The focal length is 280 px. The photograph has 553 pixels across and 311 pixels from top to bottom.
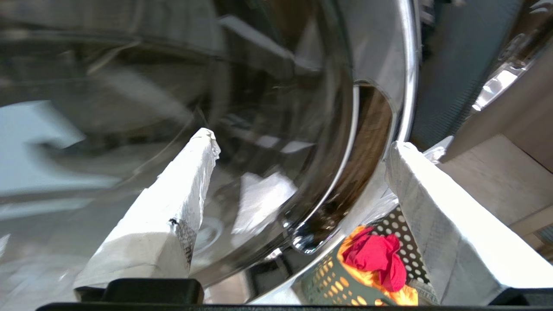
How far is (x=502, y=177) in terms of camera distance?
3.551ft

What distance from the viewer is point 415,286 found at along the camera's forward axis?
62.9 centimetres

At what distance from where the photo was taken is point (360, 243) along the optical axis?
0.651m

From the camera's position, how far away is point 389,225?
65.6 centimetres

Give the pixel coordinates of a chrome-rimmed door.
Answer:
(328,173)
